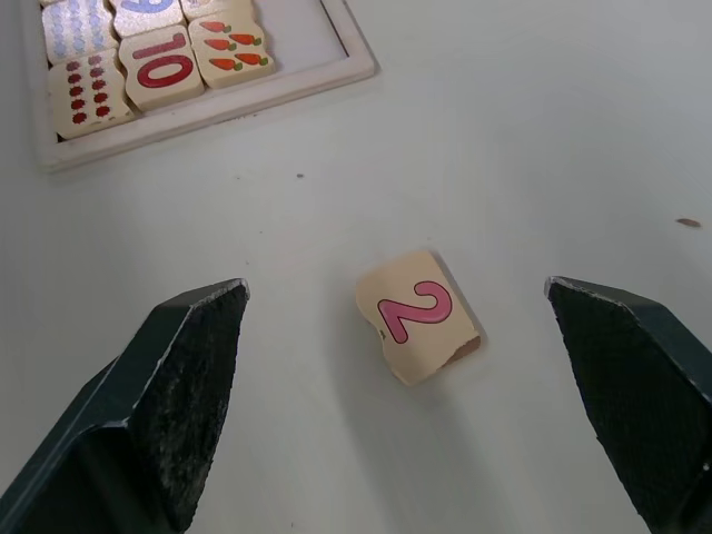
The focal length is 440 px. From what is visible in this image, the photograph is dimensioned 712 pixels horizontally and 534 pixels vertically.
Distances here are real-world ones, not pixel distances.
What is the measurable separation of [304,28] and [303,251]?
0.101 meters

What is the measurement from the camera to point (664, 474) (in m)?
0.065

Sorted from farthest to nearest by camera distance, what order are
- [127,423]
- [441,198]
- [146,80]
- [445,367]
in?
[146,80] → [441,198] → [445,367] → [127,423]

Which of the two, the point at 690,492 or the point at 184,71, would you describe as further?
the point at 184,71

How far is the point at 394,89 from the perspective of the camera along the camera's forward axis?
16.3 centimetres

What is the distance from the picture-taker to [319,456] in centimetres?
11.7

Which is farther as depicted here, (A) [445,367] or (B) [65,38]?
(B) [65,38]

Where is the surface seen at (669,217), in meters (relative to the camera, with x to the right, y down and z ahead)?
(0.103, -0.016, 0.139)

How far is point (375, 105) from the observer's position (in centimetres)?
16.1

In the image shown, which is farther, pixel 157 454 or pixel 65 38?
pixel 65 38

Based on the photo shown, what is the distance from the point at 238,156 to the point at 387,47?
74mm

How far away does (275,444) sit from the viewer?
0.388ft

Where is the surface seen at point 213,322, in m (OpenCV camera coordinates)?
(-0.026, 0.010, 0.081)

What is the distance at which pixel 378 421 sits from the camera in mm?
120

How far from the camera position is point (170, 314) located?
0.072 m

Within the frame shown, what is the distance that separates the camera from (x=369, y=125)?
158mm

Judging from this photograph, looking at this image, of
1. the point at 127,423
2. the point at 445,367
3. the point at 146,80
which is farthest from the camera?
the point at 146,80

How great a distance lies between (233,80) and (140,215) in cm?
6.2

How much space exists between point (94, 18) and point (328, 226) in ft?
0.457

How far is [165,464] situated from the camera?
6.2 centimetres

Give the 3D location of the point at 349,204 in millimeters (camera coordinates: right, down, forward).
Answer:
(-1, -21, 146)

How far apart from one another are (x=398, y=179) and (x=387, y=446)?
85 mm

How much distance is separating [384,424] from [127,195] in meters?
0.116
